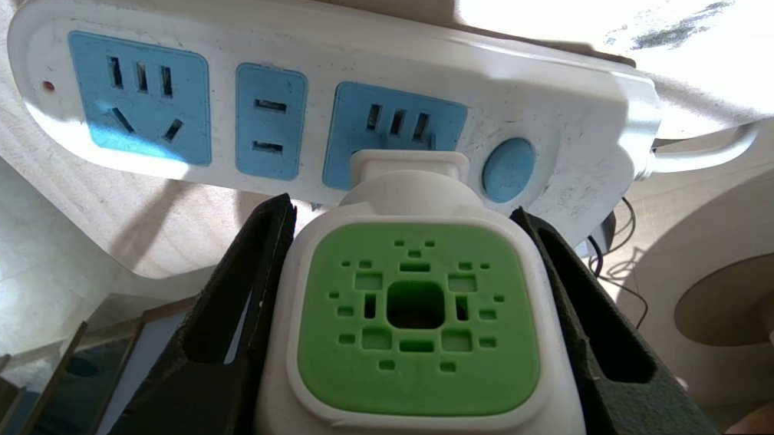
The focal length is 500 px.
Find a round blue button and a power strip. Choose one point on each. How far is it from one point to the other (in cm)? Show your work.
Round blue button: pixel (509, 170), depth ≈ 15.0 cm
Power strip: pixel (327, 61), depth ≈ 13.2 cm
Gap in the image plane ≈ 6.0 cm
Depth gap = 15.0 - 13.2 = 1.8 cm
Total distance = √(gap in the image plane² + depth gap²) = √(6.0² + 1.8²) = 6.3 cm
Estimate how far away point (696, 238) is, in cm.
118.1
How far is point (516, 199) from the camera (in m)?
0.16
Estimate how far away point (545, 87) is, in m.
0.14
